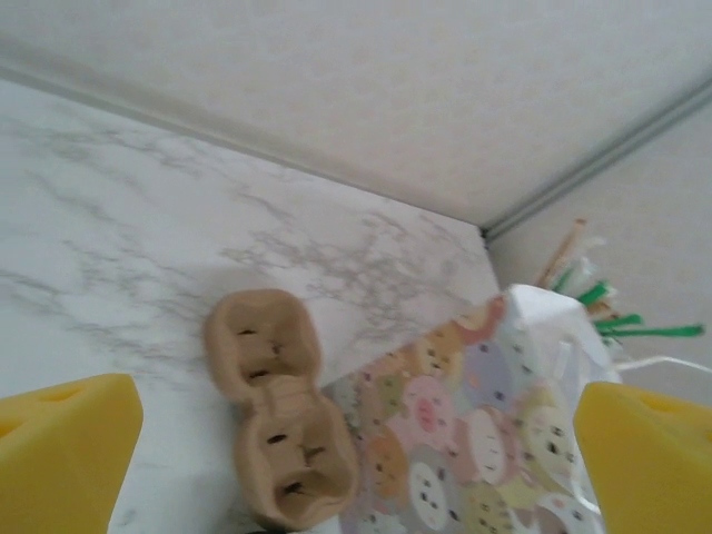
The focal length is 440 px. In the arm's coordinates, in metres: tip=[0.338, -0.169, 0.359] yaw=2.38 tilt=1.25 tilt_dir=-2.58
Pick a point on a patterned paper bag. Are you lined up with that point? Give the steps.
Patterned paper bag: at (467, 446)
Going straight down, the gripper lands at: (83, 529)
Error right in the picture ≈ 0.212 m
Error up in the picture ≈ 0.056 m
Picture right, in the arm's axes = (cos(yaw), sin(yaw)) = (cos(2.38), sin(2.38)) = (-0.724, 0.690)
Picture up, in the arm's axes = (-sin(yaw), cos(yaw)) = (-0.690, -0.724)
Move = error right * picture right + error up * picture up = 0.212 * (-0.724, 0.690) + 0.056 * (-0.690, -0.724) = (-0.192, 0.106) m
Goal = tip + move = (0.338, -0.169) + (-0.192, 0.106) = (0.146, -0.063) m
Length of the move = sqrt((-0.192)^2 + 0.106^2) = 0.219 m
Lined up (within 0.02 m)? 0.219 >= 0.02, so no
